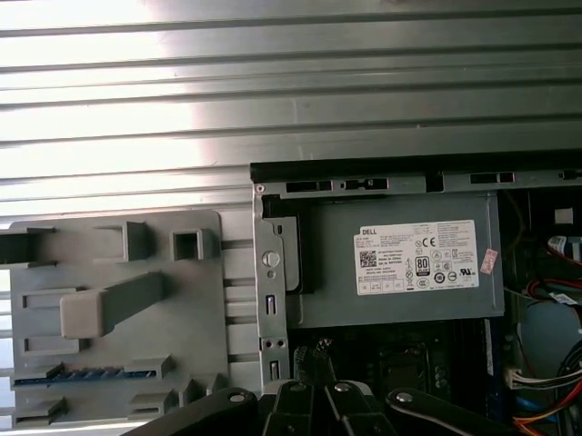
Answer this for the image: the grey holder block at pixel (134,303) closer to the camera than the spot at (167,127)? yes
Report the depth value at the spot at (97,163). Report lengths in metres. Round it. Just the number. 0.38
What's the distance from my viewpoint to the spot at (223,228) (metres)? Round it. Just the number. 0.38
